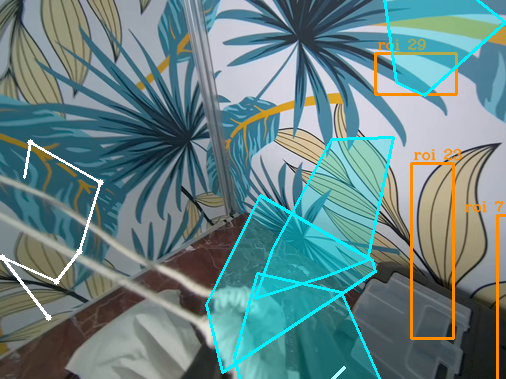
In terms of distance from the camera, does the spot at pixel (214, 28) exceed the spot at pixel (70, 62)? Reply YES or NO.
YES
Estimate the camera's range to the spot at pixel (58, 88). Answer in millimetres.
Estimated at 423 mm.
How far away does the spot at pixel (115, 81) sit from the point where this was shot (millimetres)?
474 mm from the camera.
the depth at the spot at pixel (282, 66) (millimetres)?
Roughly 402 mm.
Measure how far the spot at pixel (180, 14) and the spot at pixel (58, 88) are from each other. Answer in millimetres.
296 mm
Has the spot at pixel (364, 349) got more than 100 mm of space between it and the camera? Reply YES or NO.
YES
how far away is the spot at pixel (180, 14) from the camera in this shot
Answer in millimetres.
It's roughly 506 mm from the lens.
